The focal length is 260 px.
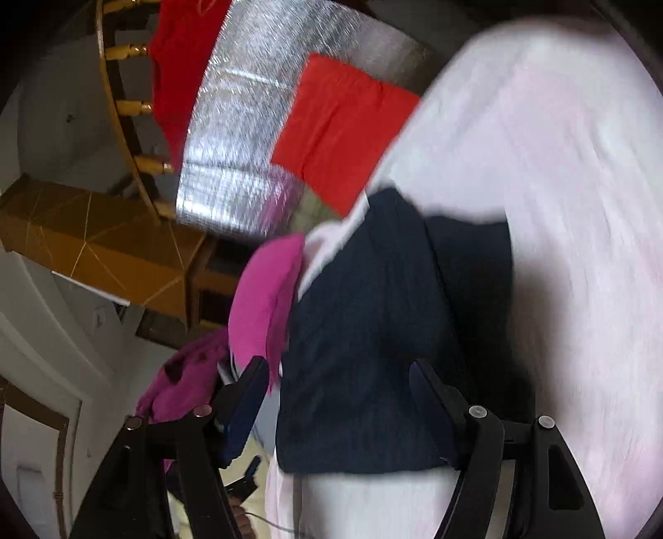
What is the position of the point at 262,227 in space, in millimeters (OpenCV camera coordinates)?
(-301, -265, 1006)

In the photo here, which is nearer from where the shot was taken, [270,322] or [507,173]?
[507,173]

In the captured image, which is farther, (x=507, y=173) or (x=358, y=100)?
(x=358, y=100)

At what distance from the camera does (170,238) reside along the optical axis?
37.80 inches

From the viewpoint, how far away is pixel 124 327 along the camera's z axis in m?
3.521

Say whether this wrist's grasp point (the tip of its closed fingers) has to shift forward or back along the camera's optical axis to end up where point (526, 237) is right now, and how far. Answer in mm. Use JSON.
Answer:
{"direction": "forward", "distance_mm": 31}

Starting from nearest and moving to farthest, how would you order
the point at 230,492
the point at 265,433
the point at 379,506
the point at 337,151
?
the point at 379,506
the point at 230,492
the point at 337,151
the point at 265,433

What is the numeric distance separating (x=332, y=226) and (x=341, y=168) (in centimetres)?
15.9

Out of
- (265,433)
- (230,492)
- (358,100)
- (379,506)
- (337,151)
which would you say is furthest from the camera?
(265,433)

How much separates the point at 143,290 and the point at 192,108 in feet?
2.732

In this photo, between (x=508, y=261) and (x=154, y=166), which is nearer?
(x=508, y=261)

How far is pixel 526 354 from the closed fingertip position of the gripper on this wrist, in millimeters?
135

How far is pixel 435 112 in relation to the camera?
32.9 cm

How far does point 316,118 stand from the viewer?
0.593m

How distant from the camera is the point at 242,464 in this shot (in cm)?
68.9

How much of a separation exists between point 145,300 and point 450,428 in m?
1.366

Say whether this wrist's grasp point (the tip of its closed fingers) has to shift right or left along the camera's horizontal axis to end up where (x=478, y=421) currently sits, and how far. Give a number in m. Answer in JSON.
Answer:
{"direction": "right", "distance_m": 0.046}

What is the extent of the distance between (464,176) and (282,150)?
65.7cm

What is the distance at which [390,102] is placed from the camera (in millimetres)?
476

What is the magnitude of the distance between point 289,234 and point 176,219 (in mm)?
518

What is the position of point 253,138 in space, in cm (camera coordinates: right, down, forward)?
(-27.5, -51.8, 71.9)

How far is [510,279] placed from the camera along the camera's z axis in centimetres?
16.6

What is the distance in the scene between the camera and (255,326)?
22.90 inches

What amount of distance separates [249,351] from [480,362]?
1.793 ft

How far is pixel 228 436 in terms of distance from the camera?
6.5 centimetres

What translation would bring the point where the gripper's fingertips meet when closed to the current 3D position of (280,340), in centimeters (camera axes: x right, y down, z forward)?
(-13.9, 8.7, 49.6)

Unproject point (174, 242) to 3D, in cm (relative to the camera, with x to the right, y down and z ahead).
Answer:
(-71.6, -21.7, 95.7)
